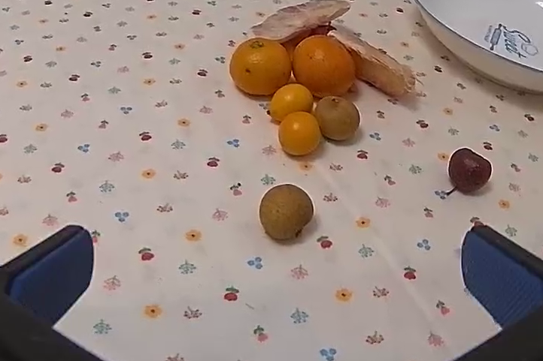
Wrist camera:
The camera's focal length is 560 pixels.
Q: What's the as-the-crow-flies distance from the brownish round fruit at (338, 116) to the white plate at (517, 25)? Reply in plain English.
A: The distance is about 246 mm.
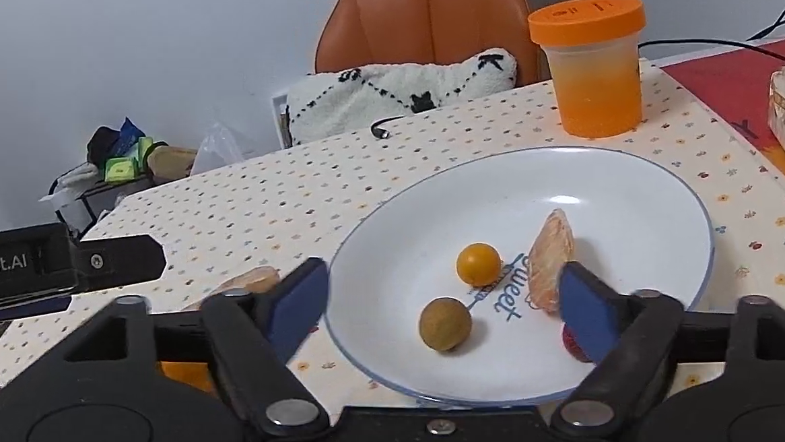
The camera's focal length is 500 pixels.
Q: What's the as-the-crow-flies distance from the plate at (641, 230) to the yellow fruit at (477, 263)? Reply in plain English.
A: The distance is about 94 mm.
